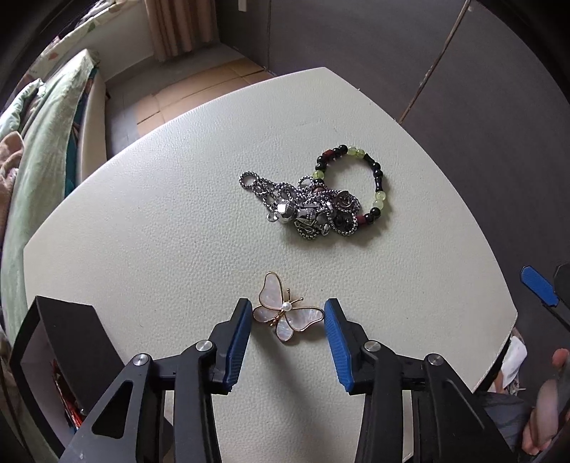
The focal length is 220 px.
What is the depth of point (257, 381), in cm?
11.0
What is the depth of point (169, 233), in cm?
13.2
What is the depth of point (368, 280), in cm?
13.0
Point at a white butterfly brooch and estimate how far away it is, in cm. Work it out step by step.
Position in the image: (276, 311)
Edges: (260, 292), (305, 329)
Span in pixels = sqrt((305 - 260)^2 + (329 - 292)^2) = 58 px
True span: about 3.4 cm
Depth = focal length * true span / span in pixels = 220 * 3.4 / 58 = 12.9 cm
